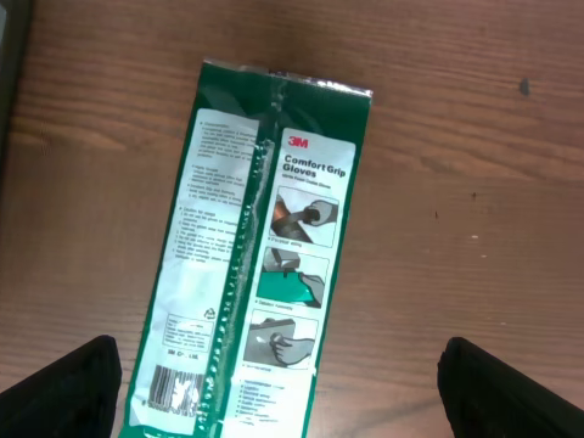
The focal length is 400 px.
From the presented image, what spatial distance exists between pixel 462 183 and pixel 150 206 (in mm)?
262

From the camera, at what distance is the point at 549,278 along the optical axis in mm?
348

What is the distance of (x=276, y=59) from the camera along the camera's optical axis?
33.1 centimetres

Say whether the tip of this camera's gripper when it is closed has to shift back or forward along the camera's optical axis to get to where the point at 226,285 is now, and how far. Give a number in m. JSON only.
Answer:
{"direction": "forward", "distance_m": 0.211}

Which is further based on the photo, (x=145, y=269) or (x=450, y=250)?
(x=450, y=250)

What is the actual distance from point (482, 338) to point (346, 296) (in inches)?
4.82

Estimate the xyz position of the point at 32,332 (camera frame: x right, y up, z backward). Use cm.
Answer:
(-20.0, -8.8, -29.3)

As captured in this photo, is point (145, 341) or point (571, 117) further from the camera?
point (571, 117)

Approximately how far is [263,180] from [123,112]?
125mm

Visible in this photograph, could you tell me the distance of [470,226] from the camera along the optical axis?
342 millimetres

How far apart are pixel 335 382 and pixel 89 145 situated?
0.896 feet

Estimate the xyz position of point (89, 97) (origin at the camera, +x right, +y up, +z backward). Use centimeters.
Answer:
(-16.3, 9.7, -30.9)

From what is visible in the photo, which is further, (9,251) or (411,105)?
(411,105)

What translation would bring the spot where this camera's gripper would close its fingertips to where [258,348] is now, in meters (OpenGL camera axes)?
(-0.022, -0.066, -0.210)

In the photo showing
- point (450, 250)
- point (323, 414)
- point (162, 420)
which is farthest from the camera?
point (450, 250)

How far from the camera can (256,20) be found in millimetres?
332

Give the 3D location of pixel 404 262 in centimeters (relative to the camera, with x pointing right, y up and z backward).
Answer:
(9.3, -3.6, -33.2)

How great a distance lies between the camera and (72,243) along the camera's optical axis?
0.986 feet

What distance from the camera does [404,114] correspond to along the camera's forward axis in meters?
0.342

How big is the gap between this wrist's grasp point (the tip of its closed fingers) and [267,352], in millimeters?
222

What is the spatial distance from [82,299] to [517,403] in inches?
12.17

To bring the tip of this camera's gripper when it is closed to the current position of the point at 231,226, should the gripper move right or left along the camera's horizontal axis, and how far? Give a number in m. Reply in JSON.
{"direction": "left", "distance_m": 0.043}

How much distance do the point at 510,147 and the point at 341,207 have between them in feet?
0.532

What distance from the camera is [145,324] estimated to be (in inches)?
11.83

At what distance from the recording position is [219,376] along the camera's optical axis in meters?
0.298

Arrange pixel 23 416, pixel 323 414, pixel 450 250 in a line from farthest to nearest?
pixel 450 250 → pixel 323 414 → pixel 23 416

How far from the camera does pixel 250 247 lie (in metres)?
0.311
